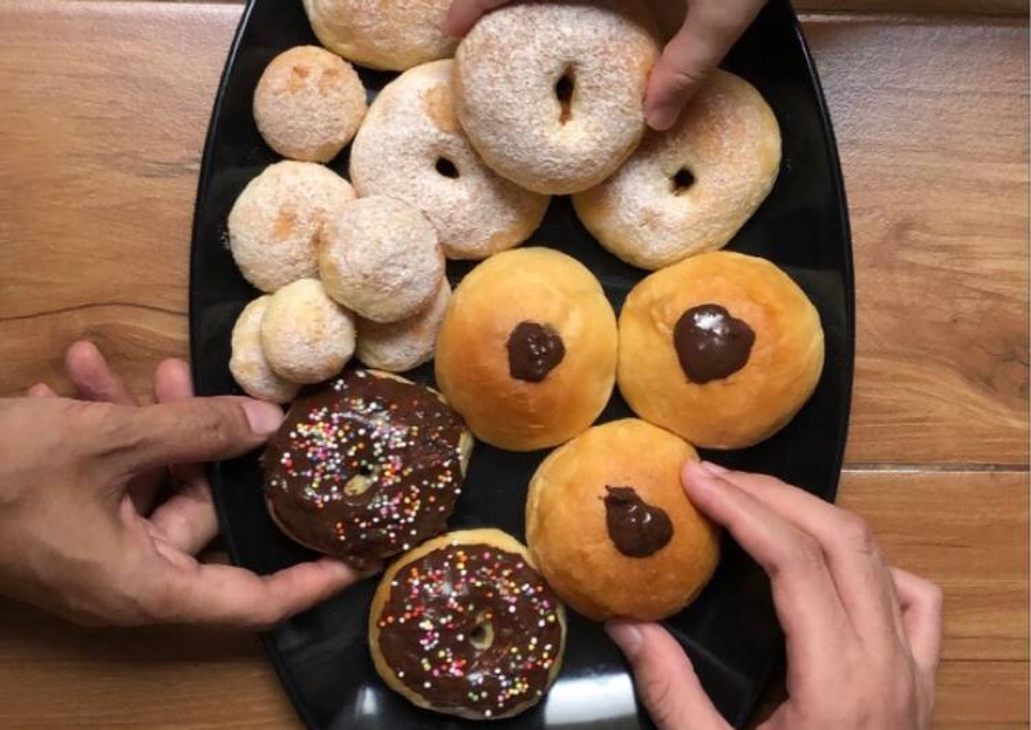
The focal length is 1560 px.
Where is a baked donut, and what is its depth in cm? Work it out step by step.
Position in the image: (720, 349)
Edge pixels: (619, 347), (823, 350)
Span in pixels = √((823 - 619)² + (350 - 347)²) = 204 px
Actual span ≈ 7.3 cm
Distance = focal length · actual span / span in pixels = 1560 · 7.3 / 204 = 55.8 cm
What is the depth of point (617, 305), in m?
0.591
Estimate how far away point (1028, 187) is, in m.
0.602
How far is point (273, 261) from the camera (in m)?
0.561
